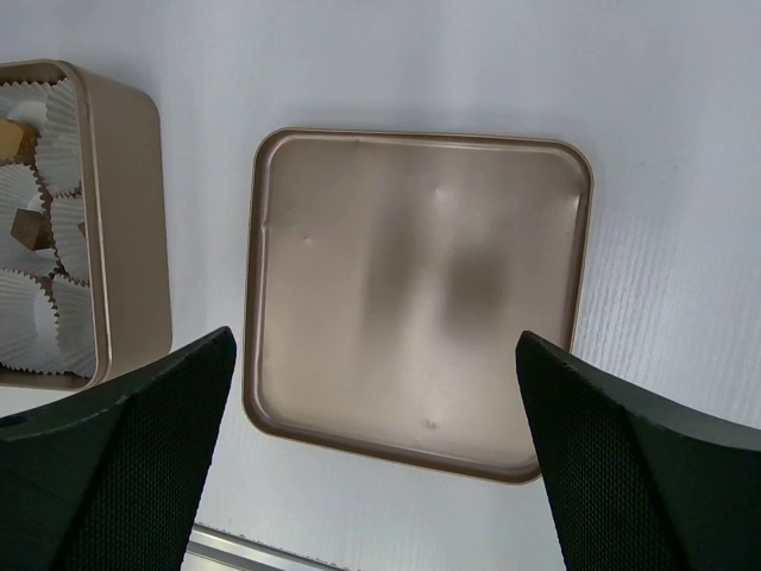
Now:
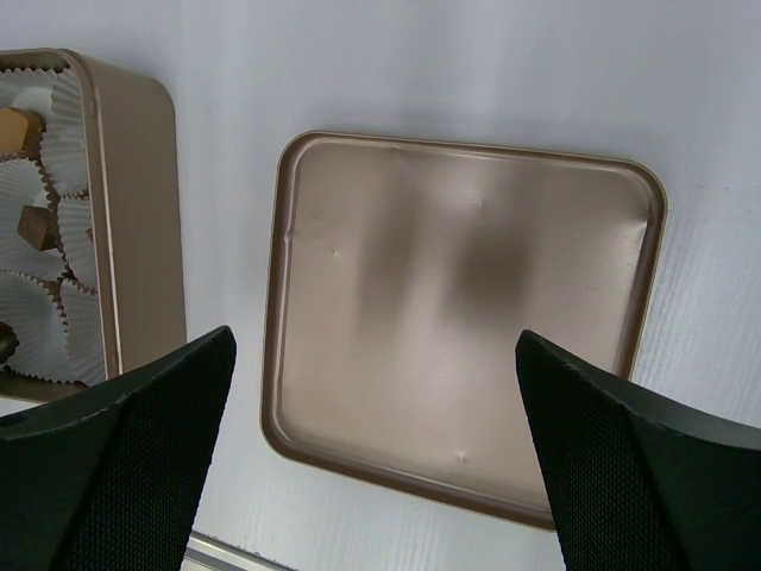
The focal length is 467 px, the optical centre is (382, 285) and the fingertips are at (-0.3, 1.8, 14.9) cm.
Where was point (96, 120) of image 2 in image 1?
[89, 122]
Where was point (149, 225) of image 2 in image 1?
[136, 220]
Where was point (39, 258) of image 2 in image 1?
[32, 258]
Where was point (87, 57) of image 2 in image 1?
[82, 69]
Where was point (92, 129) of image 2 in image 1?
[85, 129]
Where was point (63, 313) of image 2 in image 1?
[55, 305]
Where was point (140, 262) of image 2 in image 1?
[129, 252]
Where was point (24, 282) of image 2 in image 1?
[17, 278]
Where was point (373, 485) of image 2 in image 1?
[352, 455]
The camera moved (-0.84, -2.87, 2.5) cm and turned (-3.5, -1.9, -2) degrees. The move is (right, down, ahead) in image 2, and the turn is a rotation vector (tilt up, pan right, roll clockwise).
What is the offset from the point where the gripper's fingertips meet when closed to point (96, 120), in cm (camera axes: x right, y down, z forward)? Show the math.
Match in image 1: (89, 122)
Lens distortion: small
With the camera's turn undone = (89, 122) rotated by (3.5, 1.9, 2) degrees = (110, 83)
Parallax in y = 83 − 120 = -37 px
Pixels from centre = 83 − 285 = -202 px
Depth = (focal length × move down − pixels from centre × move ahead) / parallax = (467 × (-2.87) − (-202) × 2.5) / (-37) = (-1340.29 − (-505)) / (-37) = -835.29 / (-37) = 22.6 cm
Right of the camera ≈ -14.0 cm
Down from the camera ≈ -8.1 cm
Offset = (right, down, depth) − fingertips = (-14.0, -8.1, 22.6) − (-0.3, 1.8, 14.9) = (-13.7, -9.9, 7.7) cm
Between the fingers? no
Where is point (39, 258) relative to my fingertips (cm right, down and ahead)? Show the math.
Match in image 1: (32, 258)
Lens distortion: small
With the camera's turn undone = (32, 258) rotated by (3.5, 1.9, 2) degrees = (55, 218)
Parallax in y = 218 − 258 = -40 px
Pixels from centre = 218 − 285 = -67 px
Depth = (focal length × move down − pixels from centre × move ahead) / parallax = (467 × (-2.87) − (-67) × 2.5) / (-40) = (-1340.29 − (-167.5)) / (-40) = -1172.79 / (-40) = 29.3 cm
Right of the camera ≈ -21.8 cm
Down from the camera ≈ -1.7 cm
Offset = (right, down, depth) − fingertips = (-21.8, -1.7, 29.3) − (-0.3, 1.8, 14.9) = (-21.5, -3.5, 14.4) cm
Between the fingers? no
